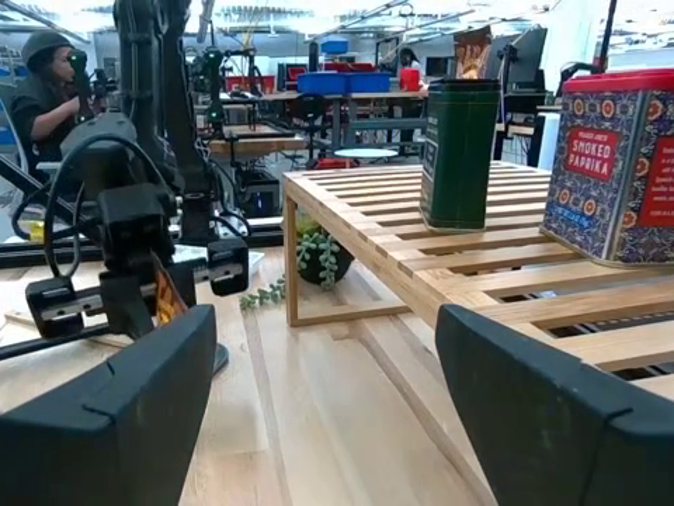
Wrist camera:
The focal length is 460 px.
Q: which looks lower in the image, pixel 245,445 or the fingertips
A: pixel 245,445
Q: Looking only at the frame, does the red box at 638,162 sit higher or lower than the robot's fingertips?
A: higher
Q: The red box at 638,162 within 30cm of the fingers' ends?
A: yes
